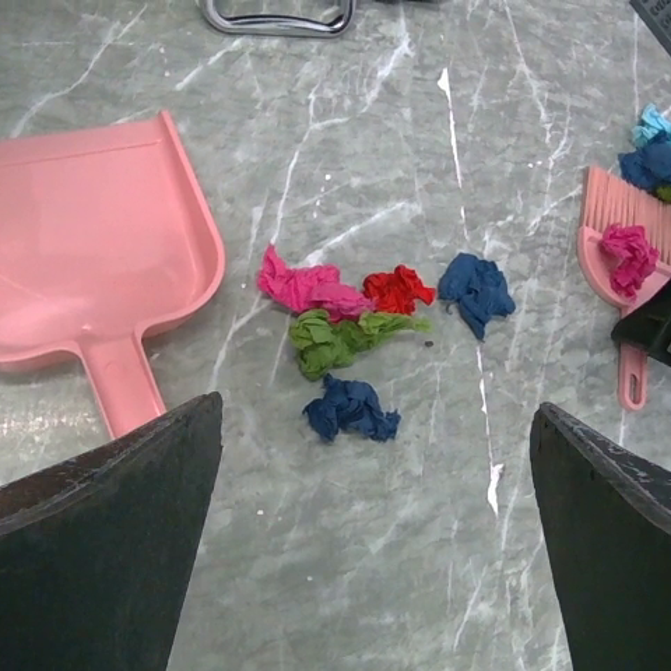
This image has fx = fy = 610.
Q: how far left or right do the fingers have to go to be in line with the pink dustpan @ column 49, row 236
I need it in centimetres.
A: 17.4 centimeters to the left
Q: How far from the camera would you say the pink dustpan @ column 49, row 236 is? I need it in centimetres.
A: About 30.6 centimeters
